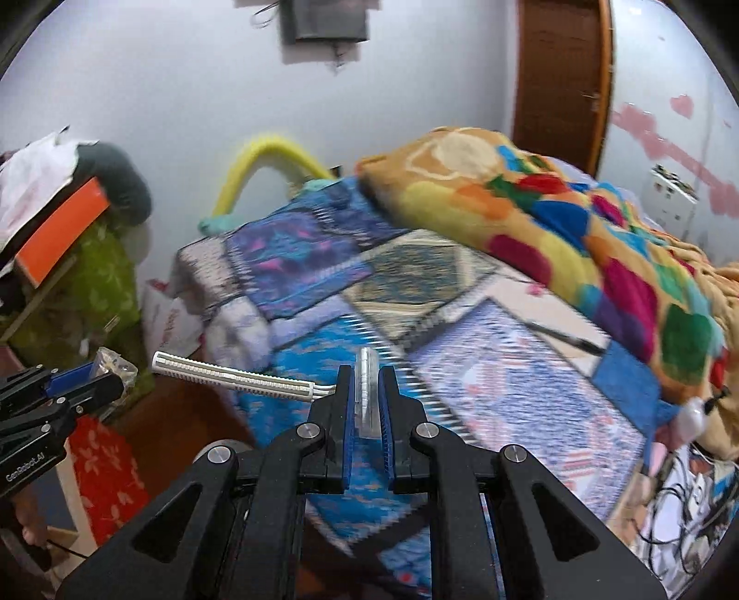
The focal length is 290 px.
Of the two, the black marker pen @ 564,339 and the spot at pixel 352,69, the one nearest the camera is the black marker pen @ 564,339.
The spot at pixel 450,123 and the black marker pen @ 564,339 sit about 195 centimeters from each other.
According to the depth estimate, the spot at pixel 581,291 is 38 centimeters from the camera.
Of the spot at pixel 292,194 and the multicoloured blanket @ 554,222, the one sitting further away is the spot at pixel 292,194.
